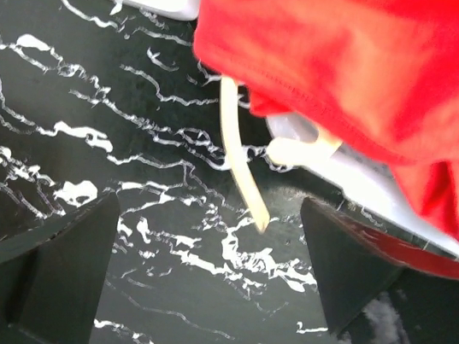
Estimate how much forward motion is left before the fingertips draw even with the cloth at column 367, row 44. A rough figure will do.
The cloth at column 367, row 44 is 2 centimetres ahead.
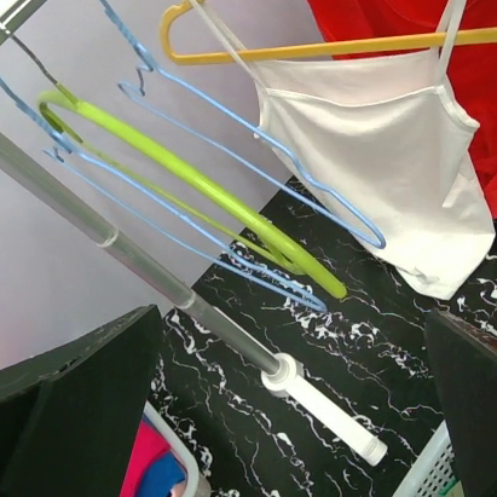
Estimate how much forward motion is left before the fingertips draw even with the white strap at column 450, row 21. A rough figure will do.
The white strap at column 450, row 21 is 35 centimetres ahead.
